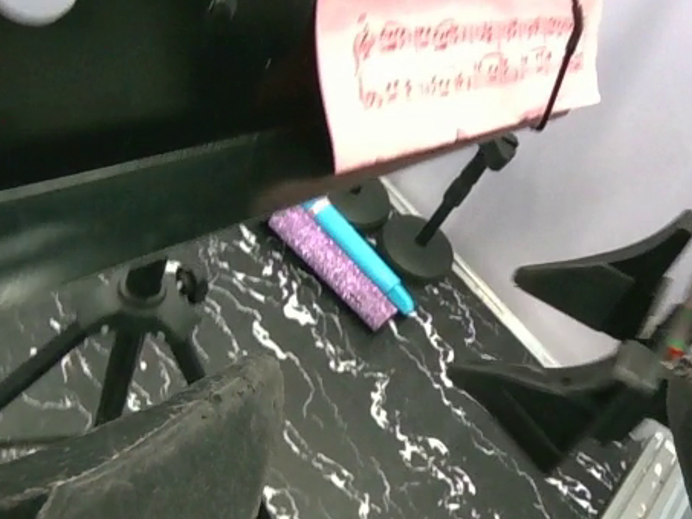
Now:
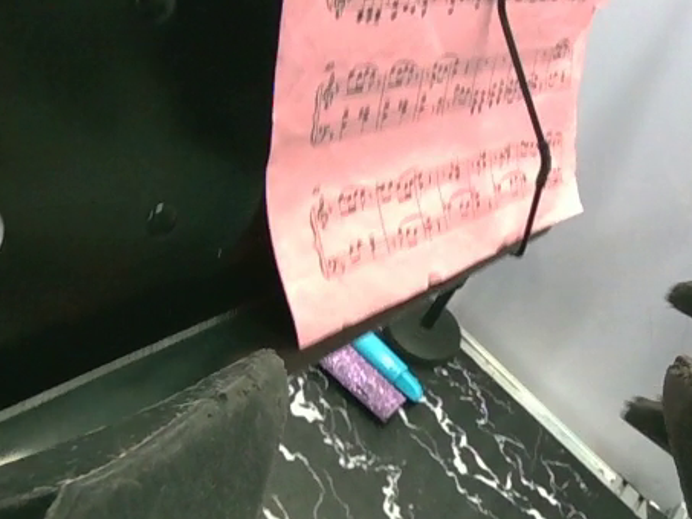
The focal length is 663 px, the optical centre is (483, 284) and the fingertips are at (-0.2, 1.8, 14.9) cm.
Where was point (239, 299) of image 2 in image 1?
[280, 121]
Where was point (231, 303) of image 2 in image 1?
[273, 122]
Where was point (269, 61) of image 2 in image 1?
out of view
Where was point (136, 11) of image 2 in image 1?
out of view
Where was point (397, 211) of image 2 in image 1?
[433, 59]
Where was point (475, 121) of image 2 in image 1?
out of view
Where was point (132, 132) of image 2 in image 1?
out of view
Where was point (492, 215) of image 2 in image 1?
[518, 85]
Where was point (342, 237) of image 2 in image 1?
[381, 72]
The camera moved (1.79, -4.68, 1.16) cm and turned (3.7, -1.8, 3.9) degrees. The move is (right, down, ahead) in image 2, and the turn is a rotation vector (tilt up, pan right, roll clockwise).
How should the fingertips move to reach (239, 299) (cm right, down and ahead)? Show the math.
Match in image 1: (280, 121)
Lens distortion: small
With the camera's turn undone = (280, 121) rotated by (-3.7, 1.8, -3.9) degrees = (296, 180)
Parallax in y = 180 − 299 = -119 px
Pixels from centre = 180 − 284 = -104 px
Depth = (focal length × move down − pixels from centre × move ahead) ÷ parallax = (663 × (-4.68) − (-104) × 1.16) ÷ (-119) = (-3102.84 − (-120.64)) ÷ (-119) = -2982.2 ÷ (-119) = 25.1 cm
Right of the camera = (x − centre x) × depth ÷ focal length = (239 − 483) × 25.1 ÷ 663 = -9.2 cm
Down from the camera = (y − centre y) × depth ÷ focal length = (299 − 284) × 25.1 ÷ 663 = 0.6 cm
From the fingertips = (right, down, depth) − fingertips = (-9.2, 0.6, 25.1) − (-0.2, 1.8, 14.9) = (-9.0, -1.2, 10.2) cm
If I closed now, would that point be between the fingertips? no
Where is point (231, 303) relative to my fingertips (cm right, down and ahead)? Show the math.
Match in image 1: (273, 122)
Lens distortion: small
With the camera's turn undone = (273, 122) rotated by (-3.7, 1.8, -3.9) degrees = (289, 182)
Parallax in y = 182 − 303 = -121 px
Pixels from centre = 182 − 284 = -102 px
Depth = (focal length × move down − pixels from centre × move ahead) ÷ parallax = (663 × (-4.68) − (-102) × 1.16) ÷ (-121) = (-3102.84 − (-118.32)) ÷ (-121) = -2984.52 ÷ (-121) = 24.7 cm
Right of the camera = (x − centre x) × depth ÷ focal length = (231 − 483) × 24.7 ÷ 663 = -9.4 cm
Down from the camera = (y − centre y) × depth ÷ focal length = (303 − 284) × 24.7 ÷ 663 = 0.7 cm
From the fingertips = (right, down, depth) − fingertips = (-9.4, 0.7, 24.7) − (-0.2, 1.8, 14.9) = (-9.2, -1.1, 9.8) cm
If I closed now, would that point be between the fingertips? no
